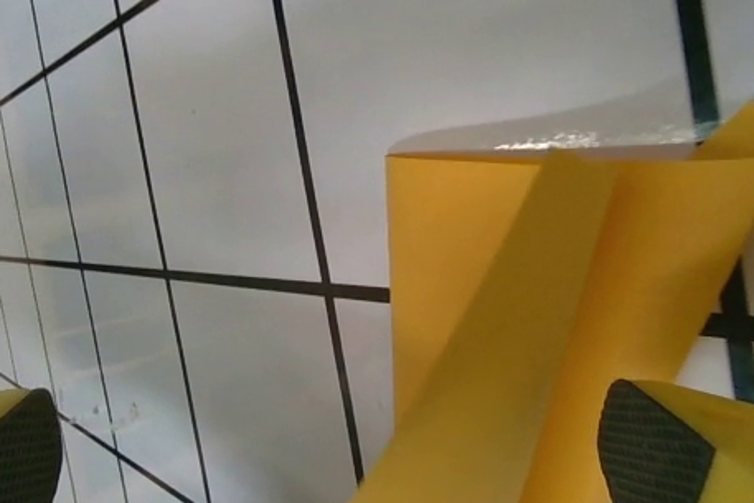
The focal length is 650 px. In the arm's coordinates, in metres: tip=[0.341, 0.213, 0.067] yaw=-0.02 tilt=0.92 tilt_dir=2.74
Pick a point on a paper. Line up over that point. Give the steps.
Paper: at (558, 274)
Going straight down, the gripper lands at: (470, 355)
Gap right in the image ~ 0.010 m
Gap up in the image ~ 0.015 m
Image right, in the arm's axes = (cos(yaw), sin(yaw)) = (cos(-0.02), sin(-0.02)) = (1.000, -0.020)
Image up, in the arm's axes = (-sin(yaw), cos(yaw)) = (0.020, 1.000)
Move = gap right * image right + gap up * image up = 0.010 * (1.000, -0.020) + 0.015 * (0.020, 1.000) = (0.010, 0.015) m
New position = tip + move = (0.341, 0.213) + (0.010, 0.015) = (0.351, 0.228) m
Distance to move = sqrt(0.010**2 + 0.015**2) = 0.018 m
Lined up already (within 0.02 m)? 0.018 < 0.02, so yes
